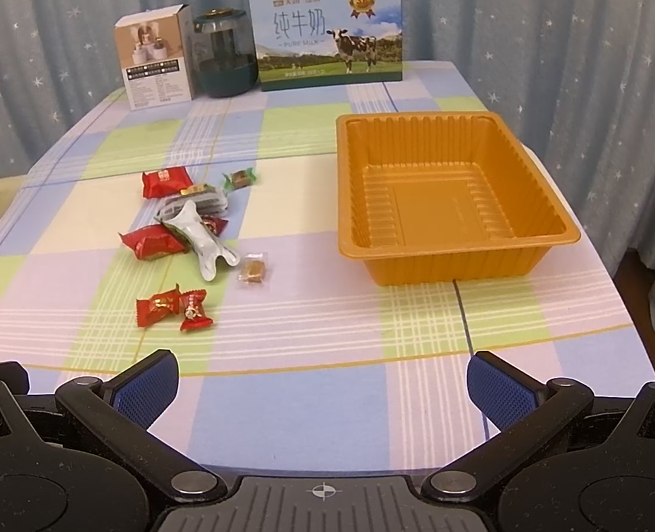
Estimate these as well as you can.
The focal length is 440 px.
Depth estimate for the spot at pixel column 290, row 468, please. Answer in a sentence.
The camera is 292 mm from the spot at pixel column 290, row 468.
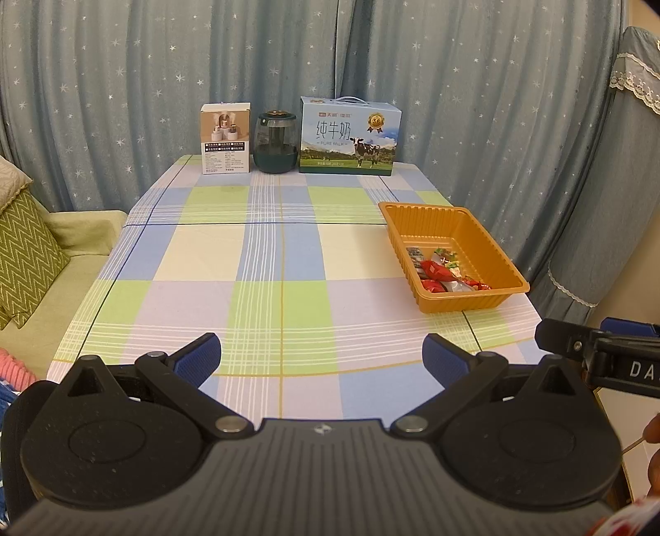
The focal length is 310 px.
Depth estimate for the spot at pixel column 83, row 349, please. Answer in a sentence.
The camera is 337 mm from the spot at pixel column 83, row 349.
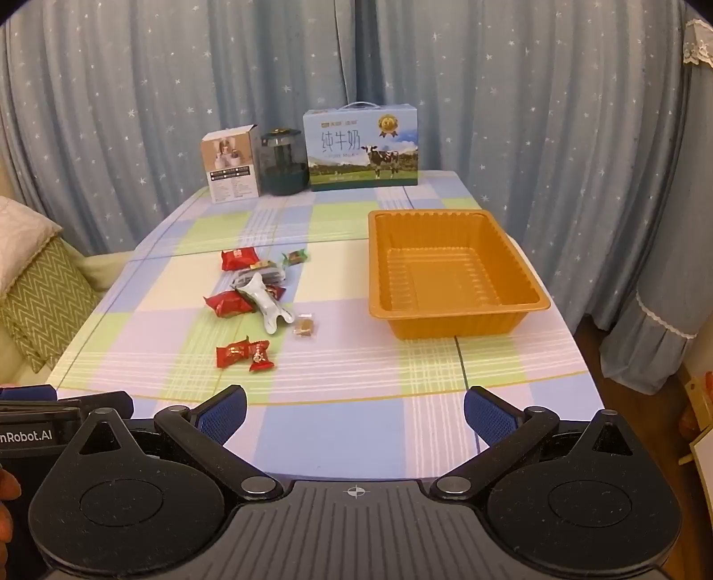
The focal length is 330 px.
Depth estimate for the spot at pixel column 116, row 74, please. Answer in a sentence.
The camera is 689 mm from the spot at pixel column 116, row 74.
